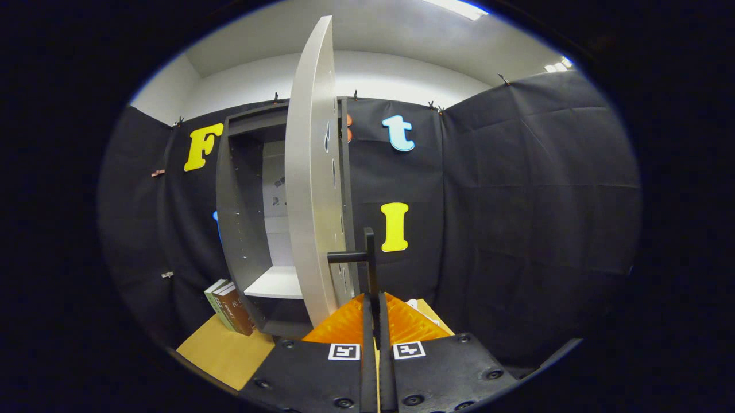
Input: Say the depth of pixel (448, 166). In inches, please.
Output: 43.8 in, roughly.
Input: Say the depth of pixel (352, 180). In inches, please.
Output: 40.0 in, roughly.
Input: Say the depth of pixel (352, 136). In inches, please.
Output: 39.2 in, roughly.
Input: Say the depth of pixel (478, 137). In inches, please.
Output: 32.9 in, roughly.
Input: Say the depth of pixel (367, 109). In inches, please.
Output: 39.9 in, roughly.
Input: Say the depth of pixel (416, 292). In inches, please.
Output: 46.1 in, roughly.
